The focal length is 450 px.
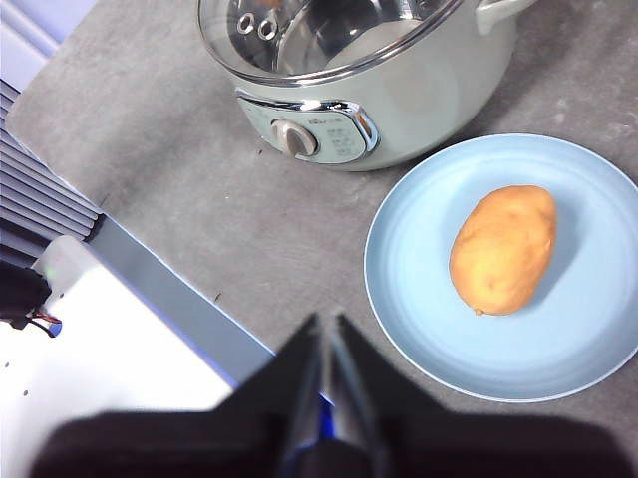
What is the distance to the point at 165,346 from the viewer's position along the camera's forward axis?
41.8 cm

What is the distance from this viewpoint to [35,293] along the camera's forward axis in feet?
1.57

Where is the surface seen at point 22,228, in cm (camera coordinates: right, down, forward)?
(-96.5, -2.9, 143.1)

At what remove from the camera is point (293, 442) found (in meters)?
0.08

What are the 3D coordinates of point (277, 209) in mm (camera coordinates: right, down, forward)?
(-49, -28, 441)

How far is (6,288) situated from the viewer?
445mm

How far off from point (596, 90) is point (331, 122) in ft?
0.73

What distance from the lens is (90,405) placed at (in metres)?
0.42

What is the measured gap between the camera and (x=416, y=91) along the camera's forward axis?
31.5 cm

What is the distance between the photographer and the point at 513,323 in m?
0.32

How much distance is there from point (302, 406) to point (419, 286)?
0.919 feet

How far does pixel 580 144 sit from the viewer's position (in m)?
0.36

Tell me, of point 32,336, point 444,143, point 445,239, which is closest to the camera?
point 445,239

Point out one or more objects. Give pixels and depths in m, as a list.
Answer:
- plate (419, 300): 0.351 m

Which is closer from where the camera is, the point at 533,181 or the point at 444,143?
the point at 533,181

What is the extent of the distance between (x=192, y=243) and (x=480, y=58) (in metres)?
0.32

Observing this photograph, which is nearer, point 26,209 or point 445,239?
point 445,239

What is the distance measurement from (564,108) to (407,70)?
0.16 metres
